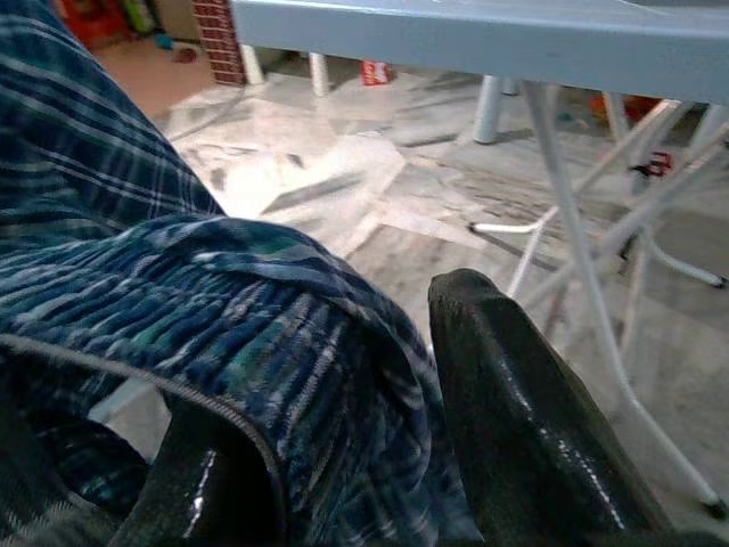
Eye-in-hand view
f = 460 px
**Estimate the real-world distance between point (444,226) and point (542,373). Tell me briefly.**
Roughly 118.4 cm.

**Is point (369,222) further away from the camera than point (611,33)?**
yes

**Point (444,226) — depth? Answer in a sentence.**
It's roughly 122.3 cm from the lens.

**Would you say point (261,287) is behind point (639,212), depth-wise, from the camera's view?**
no

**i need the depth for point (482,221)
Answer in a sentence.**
It's 122.6 cm away.

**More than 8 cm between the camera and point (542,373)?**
no

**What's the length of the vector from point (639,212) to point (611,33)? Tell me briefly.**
About 38.6 cm apart.

